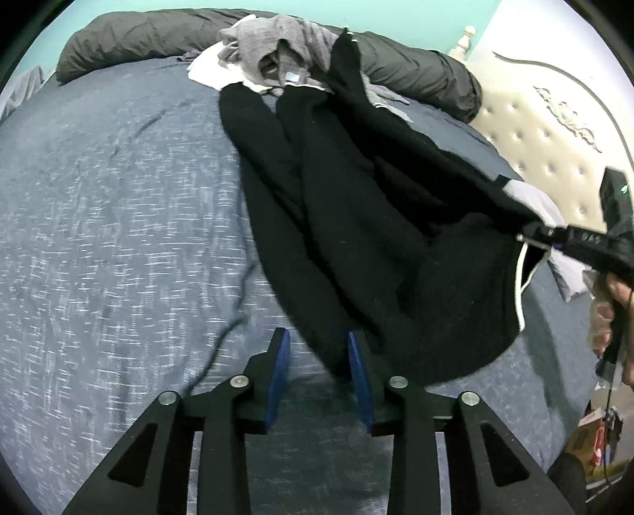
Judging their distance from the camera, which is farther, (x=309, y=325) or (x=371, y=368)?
(x=309, y=325)

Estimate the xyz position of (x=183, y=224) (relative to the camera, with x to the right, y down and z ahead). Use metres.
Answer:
(-0.112, -0.039, 0.178)

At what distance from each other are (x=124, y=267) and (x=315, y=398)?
171 mm

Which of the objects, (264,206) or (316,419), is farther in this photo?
(264,206)

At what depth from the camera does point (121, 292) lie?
13.7 centimetres

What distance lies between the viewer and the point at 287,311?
0.18 m

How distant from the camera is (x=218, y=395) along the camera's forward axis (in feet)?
0.22

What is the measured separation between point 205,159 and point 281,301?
0.18 m

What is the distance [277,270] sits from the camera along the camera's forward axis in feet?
0.60

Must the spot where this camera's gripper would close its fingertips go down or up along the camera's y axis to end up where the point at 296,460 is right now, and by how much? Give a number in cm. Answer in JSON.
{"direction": "down", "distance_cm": 8.1}

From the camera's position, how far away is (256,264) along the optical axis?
0.612ft

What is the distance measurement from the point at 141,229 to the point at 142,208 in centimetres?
2.5

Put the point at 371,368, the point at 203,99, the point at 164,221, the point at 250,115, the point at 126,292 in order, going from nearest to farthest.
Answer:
the point at 371,368
the point at 126,292
the point at 164,221
the point at 250,115
the point at 203,99

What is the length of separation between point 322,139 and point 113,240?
0.23 m

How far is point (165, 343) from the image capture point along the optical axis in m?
0.13

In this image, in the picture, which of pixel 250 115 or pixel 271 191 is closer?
pixel 271 191

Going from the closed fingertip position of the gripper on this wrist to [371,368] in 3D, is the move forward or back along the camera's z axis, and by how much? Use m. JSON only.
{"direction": "back", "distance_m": 0.045}

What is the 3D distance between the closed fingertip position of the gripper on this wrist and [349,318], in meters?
0.03

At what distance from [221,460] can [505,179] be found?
0.73m

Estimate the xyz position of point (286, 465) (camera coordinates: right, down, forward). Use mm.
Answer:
(-19, 118, 112)

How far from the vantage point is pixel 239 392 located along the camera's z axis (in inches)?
2.74

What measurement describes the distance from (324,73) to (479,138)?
0.74 m

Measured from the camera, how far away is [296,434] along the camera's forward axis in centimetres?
12.7

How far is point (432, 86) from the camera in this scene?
69.0 cm

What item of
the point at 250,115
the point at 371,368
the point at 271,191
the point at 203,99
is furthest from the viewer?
the point at 203,99

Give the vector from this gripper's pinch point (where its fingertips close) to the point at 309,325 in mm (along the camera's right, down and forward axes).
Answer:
(-6, 2, 30)

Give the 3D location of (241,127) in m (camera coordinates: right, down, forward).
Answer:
(-0.094, -0.176, 0.251)
